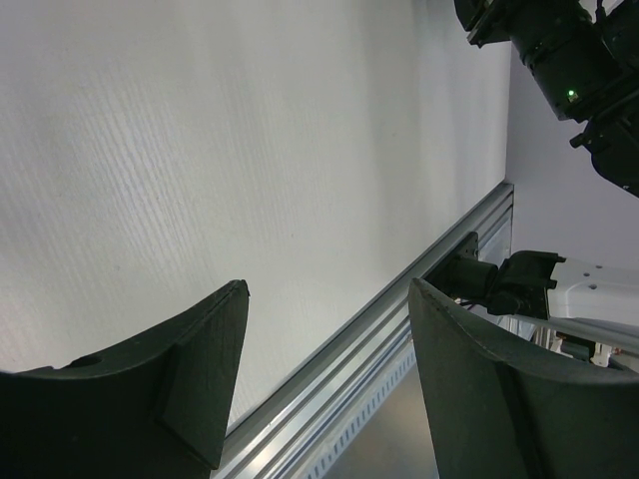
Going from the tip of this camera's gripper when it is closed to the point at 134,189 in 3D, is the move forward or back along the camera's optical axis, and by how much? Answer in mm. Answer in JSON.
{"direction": "forward", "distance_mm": 75}

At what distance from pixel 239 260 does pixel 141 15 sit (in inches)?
6.50

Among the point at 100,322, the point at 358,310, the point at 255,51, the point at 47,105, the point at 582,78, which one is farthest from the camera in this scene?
the point at 358,310

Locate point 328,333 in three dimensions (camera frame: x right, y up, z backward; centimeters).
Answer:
(0.4, -9.6, -40.0)

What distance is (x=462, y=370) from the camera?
87 mm

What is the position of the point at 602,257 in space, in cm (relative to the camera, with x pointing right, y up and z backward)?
(54.1, -3.5, -75.1)

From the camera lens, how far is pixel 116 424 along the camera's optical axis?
0.06 meters

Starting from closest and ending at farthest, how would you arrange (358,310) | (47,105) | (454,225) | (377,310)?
(47,105) → (358,310) → (377,310) → (454,225)

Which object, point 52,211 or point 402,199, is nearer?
point 52,211

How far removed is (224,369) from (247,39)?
22.9 cm

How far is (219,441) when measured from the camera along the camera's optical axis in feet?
0.37

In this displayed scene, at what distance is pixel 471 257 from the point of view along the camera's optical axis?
0.65 m

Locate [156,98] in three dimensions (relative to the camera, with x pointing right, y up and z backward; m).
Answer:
(-0.097, 0.082, -0.224)

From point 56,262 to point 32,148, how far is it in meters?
0.06

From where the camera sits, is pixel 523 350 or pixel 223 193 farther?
pixel 223 193

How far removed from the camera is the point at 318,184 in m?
0.34

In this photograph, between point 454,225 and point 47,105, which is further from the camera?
point 454,225

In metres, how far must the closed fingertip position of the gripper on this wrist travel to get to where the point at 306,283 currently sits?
0.21

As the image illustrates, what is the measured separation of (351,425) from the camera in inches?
18.29

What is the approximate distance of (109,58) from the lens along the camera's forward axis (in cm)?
20.2

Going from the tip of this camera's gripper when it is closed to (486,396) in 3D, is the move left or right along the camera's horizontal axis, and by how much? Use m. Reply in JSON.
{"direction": "right", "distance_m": 0.030}

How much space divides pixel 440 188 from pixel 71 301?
457 mm

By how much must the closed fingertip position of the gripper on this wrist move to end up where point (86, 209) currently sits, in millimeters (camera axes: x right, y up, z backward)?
(-128, 36, -57)

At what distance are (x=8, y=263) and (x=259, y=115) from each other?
175mm

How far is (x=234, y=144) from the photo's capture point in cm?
27.0

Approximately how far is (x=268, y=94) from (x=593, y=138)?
0.28m

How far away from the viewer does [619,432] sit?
0.147 ft
